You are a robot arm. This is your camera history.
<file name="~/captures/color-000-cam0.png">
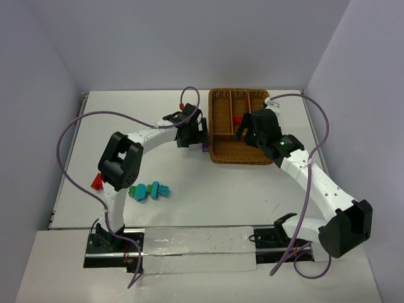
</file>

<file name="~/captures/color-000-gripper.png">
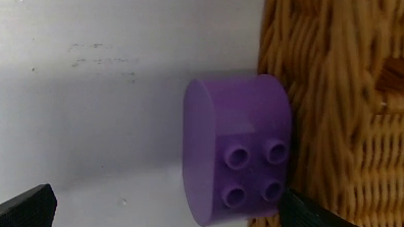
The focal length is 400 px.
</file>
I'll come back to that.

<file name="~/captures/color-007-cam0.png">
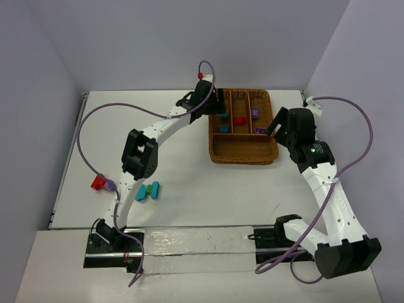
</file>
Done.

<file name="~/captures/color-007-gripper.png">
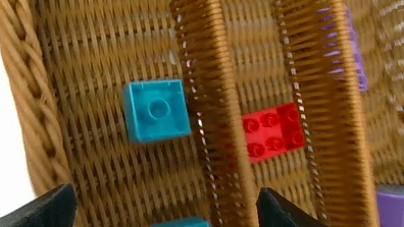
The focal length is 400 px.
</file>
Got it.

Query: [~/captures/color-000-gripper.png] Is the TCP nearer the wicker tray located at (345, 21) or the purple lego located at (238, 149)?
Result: The purple lego, it's closer.
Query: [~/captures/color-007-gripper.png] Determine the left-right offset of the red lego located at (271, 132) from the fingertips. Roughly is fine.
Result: My estimate is 6 cm right.
